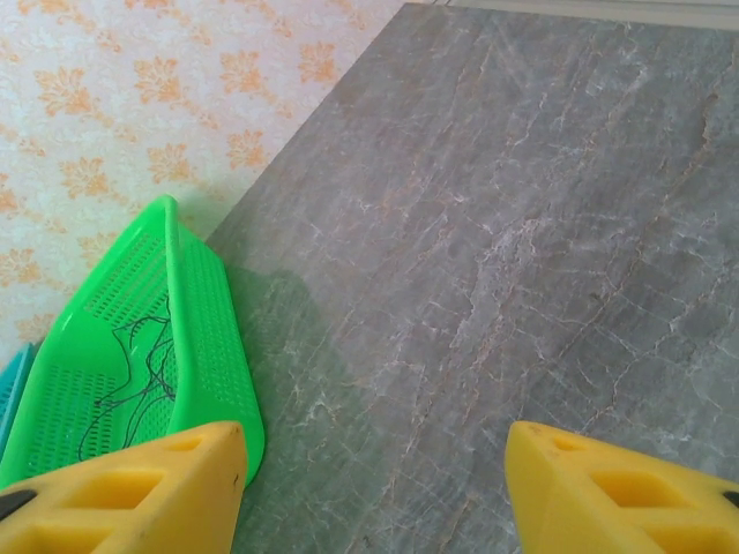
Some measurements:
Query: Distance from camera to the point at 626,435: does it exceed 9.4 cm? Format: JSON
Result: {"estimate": true}
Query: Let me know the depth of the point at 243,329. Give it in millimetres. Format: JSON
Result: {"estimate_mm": 448}
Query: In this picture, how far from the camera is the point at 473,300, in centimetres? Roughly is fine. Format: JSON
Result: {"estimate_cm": 29}
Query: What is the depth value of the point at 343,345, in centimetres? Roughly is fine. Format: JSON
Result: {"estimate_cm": 34}
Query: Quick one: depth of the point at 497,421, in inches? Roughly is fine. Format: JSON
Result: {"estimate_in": 9}
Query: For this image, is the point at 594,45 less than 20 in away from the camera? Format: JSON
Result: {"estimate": true}
